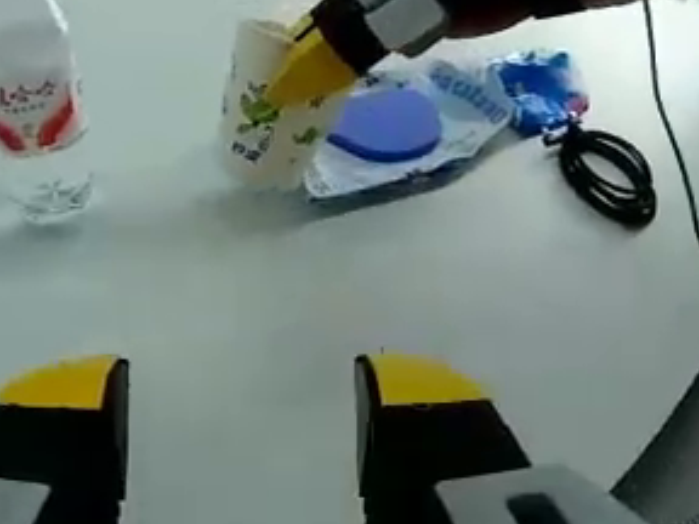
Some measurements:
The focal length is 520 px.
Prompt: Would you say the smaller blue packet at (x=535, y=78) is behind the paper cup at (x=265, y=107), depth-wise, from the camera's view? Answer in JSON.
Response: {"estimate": true}

